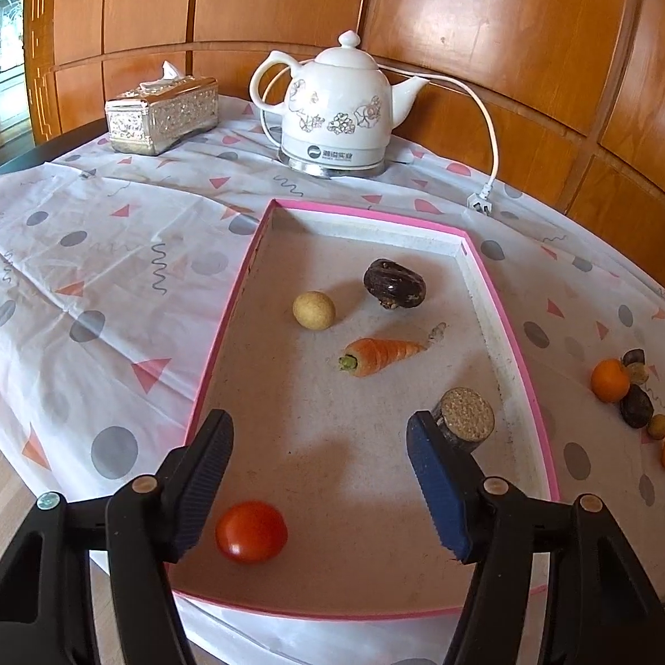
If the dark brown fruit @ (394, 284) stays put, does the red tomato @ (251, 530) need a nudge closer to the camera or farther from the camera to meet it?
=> Farther
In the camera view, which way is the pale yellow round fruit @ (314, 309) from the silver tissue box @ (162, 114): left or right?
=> Right
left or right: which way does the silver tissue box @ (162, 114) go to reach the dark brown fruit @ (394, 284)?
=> Right
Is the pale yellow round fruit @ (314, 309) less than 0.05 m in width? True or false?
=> True
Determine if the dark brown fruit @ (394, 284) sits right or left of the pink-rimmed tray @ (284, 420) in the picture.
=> Right
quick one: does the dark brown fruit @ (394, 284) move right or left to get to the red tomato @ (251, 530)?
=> Left
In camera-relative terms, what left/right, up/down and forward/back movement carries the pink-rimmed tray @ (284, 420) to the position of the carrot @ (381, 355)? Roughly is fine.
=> 0.06 m right / 0.03 m up / 0.02 m forward
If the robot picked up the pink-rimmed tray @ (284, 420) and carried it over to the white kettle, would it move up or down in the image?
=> Up
